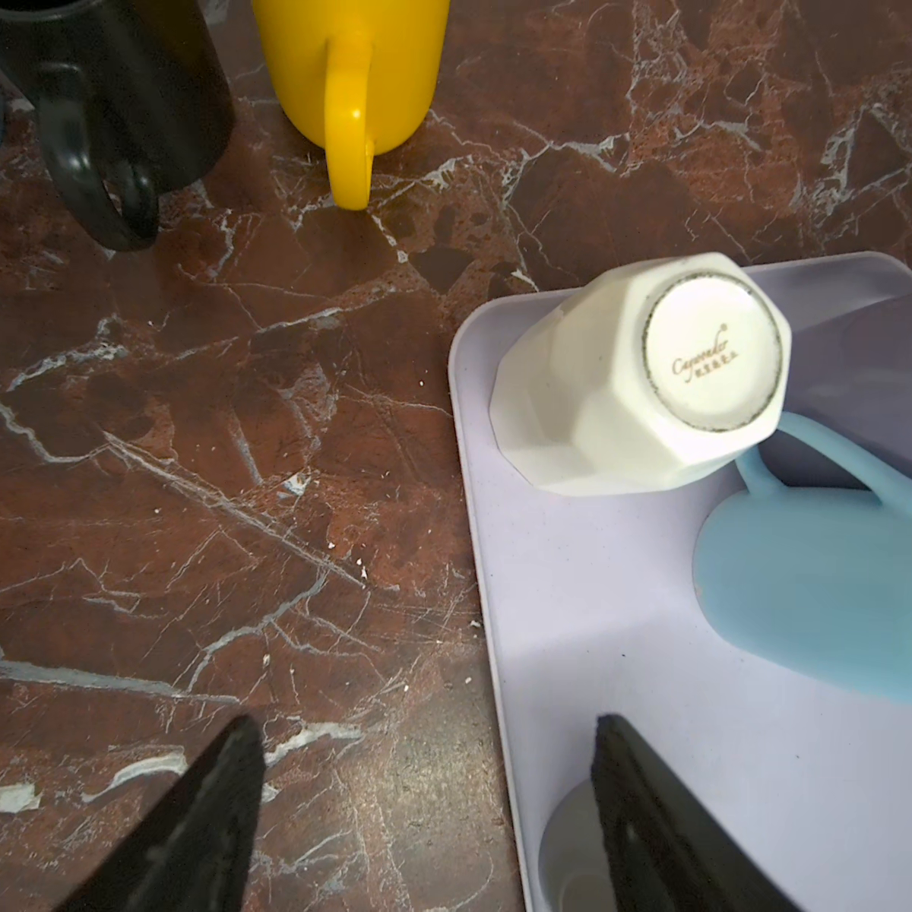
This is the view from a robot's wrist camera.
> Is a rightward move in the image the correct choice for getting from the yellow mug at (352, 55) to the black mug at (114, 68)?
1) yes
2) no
2)
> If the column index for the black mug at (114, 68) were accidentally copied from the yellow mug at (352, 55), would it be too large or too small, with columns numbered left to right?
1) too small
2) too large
2)
